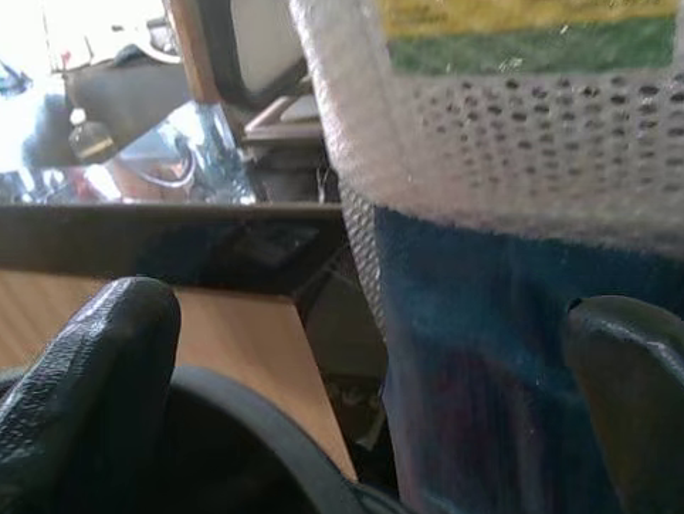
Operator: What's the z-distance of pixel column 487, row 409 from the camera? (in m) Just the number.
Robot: 0.293
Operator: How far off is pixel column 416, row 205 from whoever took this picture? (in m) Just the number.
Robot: 0.230
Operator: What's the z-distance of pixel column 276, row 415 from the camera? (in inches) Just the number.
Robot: 6.4
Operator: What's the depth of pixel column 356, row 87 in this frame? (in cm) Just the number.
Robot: 20.2
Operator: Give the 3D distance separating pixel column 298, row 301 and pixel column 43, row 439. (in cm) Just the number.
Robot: 43.1
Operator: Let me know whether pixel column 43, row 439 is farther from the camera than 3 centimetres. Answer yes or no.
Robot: Yes.
